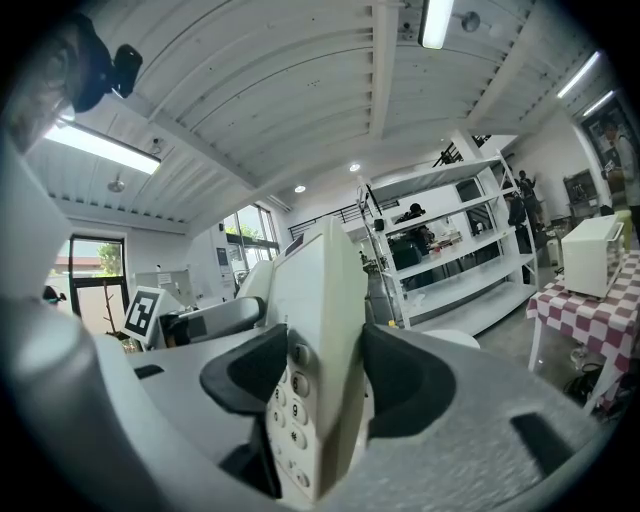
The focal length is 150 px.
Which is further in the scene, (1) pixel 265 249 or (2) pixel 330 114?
(1) pixel 265 249

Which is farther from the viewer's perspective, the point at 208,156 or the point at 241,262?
the point at 241,262

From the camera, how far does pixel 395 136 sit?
1.725 m

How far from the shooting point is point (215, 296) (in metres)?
2.899

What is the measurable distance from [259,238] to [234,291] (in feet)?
9.707

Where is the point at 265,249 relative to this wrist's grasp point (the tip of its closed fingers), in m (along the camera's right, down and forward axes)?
(-2.391, -0.184, 6.155)

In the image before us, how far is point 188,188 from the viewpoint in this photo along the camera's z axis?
5.683 feet

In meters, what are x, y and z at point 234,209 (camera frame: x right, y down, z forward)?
(-1.516, -0.753, 2.375)

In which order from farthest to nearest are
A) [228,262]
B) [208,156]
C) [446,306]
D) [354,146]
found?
[228,262] → [354,146] → [446,306] → [208,156]

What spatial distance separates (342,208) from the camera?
7.711 metres

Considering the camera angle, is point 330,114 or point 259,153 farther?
point 259,153

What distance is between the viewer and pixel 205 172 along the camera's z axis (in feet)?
5.320

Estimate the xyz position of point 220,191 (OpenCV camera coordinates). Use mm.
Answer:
(-1689, -1025, 2156)

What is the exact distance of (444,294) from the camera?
123.3cm

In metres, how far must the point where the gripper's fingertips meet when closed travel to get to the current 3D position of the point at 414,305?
1.546

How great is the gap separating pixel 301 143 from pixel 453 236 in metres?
4.364

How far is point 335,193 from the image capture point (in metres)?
7.465

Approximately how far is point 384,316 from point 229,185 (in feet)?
10.470

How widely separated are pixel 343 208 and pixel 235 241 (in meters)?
5.479

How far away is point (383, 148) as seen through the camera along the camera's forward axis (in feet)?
6.048

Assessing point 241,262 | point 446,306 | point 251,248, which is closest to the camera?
point 446,306

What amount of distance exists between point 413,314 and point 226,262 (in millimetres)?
4092

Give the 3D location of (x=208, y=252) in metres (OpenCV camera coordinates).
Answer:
(-2.679, 0.000, 3.103)

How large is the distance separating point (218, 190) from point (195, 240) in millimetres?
1539

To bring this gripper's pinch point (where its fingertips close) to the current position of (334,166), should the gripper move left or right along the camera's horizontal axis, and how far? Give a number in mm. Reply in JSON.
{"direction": "right", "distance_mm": 204}

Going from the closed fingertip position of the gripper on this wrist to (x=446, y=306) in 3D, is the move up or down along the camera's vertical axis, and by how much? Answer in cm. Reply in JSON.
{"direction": "down", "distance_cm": 66.4}

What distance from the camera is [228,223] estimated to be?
14.455 feet
